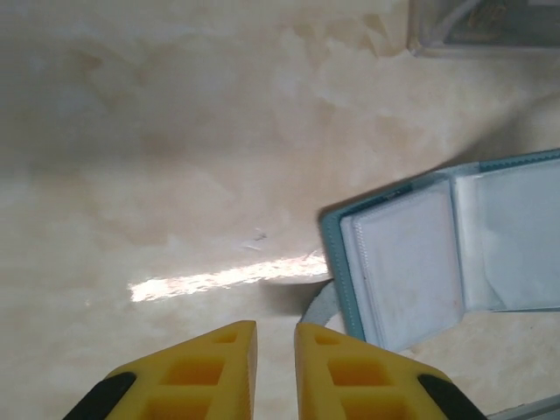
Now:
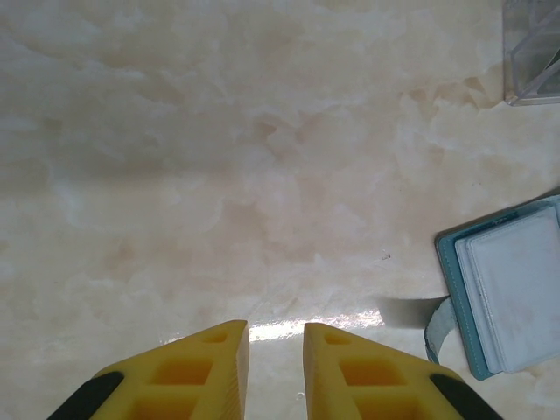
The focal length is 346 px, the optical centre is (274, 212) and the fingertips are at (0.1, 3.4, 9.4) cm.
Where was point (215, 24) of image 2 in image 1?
out of view
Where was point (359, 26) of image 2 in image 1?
out of view
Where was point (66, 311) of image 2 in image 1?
out of view
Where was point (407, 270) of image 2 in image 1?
[285, 252]
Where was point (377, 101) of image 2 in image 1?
[251, 33]
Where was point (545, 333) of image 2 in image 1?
[427, 313]
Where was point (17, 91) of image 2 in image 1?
out of view
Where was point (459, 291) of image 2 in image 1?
[343, 274]
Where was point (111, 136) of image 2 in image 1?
out of view
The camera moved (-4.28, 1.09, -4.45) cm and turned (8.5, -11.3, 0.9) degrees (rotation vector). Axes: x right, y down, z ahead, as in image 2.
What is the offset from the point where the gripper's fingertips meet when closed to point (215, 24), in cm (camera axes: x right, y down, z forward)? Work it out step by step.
In image 1: out of view, so can't triangulate
Estimated depth ≈ 19.5 cm
Right of the camera ≈ -3.3 cm
Down from the camera ≈ -10.8 cm
From the fingertips = (right, down, depth) − fingertips = (-3.3, -10.8, 19.5) − (0.1, 3.4, 9.4) = (-3.4, -14.2, 10.1) cm
Between the fingers? no
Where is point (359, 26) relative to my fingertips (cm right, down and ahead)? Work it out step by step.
In image 1: out of view, so can't triangulate
Estimated depth ≈ 20.3 cm
Right of the camera ≈ 5.1 cm
Down from the camera ≈ -11.1 cm
From the fingertips = (right, down, depth) − fingertips = (5.1, -11.1, 20.3) − (0.1, 3.4, 9.4) = (5.0, -14.5, 10.9) cm
Between the fingers? no
